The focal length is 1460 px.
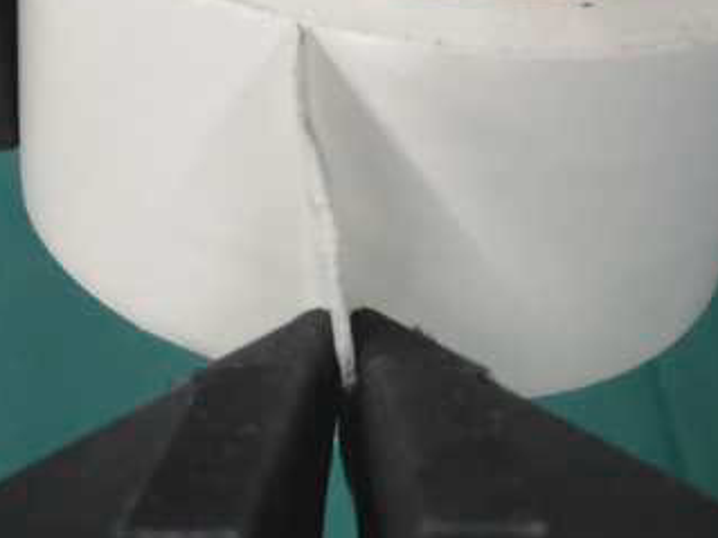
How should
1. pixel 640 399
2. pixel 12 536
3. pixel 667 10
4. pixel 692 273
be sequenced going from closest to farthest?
pixel 12 536 < pixel 667 10 < pixel 692 273 < pixel 640 399

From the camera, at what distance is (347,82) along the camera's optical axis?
0.520 ft

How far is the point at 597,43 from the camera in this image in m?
0.142

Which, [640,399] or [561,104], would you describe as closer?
[561,104]

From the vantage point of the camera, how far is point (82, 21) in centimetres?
15.1

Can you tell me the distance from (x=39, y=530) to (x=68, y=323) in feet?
1.049

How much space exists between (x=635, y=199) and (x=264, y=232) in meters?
0.042

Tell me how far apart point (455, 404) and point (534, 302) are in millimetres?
61

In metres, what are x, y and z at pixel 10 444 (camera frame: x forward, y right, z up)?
(0.363, -0.087, -0.044)

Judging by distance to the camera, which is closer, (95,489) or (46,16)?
(95,489)

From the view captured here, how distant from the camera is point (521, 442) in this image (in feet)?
0.333

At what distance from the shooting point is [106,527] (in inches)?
3.28

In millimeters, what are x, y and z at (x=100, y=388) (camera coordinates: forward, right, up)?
(381, -68, -31)

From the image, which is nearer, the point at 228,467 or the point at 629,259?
the point at 228,467

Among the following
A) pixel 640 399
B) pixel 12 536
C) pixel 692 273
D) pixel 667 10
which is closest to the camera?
pixel 12 536

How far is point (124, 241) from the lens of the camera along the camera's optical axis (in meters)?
0.175

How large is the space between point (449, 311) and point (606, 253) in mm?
21

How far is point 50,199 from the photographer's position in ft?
0.567

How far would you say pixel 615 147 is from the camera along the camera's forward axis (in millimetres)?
147

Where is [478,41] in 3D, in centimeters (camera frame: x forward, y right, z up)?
(15.8, 1.3, 2.4)

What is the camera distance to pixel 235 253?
169 mm

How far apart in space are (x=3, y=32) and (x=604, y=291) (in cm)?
7.8

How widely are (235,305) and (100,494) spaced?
83 millimetres
